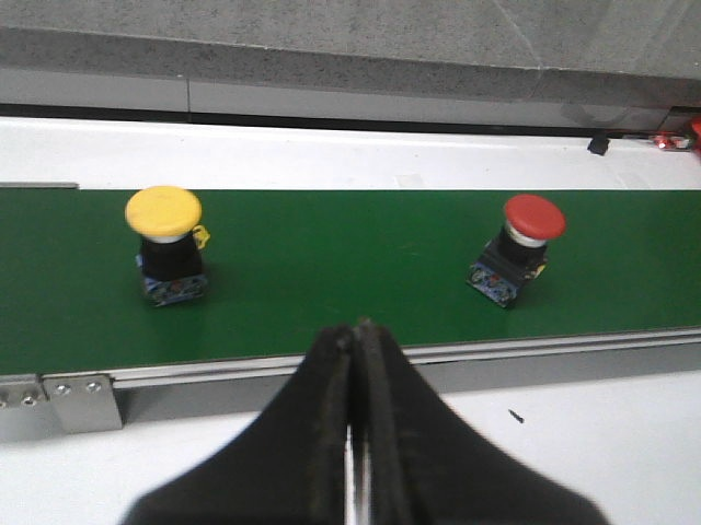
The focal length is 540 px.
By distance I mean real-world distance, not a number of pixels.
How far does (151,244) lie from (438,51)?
0.391 m

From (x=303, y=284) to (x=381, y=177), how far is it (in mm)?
232

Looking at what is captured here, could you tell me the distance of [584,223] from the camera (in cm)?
45.8

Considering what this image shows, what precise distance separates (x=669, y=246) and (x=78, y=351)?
0.452m

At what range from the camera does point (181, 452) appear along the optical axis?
341 millimetres

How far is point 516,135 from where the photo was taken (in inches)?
26.79

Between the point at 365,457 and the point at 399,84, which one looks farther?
the point at 399,84

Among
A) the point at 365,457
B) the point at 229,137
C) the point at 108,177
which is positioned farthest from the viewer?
the point at 229,137

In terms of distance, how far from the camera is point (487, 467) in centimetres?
6.6

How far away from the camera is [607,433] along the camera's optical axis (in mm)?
406

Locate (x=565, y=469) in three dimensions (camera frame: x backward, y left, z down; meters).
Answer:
(-0.380, -0.151, 0.163)

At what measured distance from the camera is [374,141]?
60.4 cm

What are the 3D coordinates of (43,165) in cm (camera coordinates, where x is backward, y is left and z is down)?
(-48.6, 27.7, -6.6)

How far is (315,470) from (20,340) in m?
0.295

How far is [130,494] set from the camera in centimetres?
31.8

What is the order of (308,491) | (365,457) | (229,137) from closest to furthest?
(308,491)
(365,457)
(229,137)

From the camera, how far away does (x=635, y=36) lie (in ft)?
2.271

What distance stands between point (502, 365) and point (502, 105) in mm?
331

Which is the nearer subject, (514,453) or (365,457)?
(365,457)

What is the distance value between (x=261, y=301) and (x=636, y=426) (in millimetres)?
303

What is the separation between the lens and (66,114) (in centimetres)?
53.7

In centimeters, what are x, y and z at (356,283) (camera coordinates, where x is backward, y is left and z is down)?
(-37.0, -0.4, 3.1)

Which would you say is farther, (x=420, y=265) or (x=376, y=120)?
(x=376, y=120)
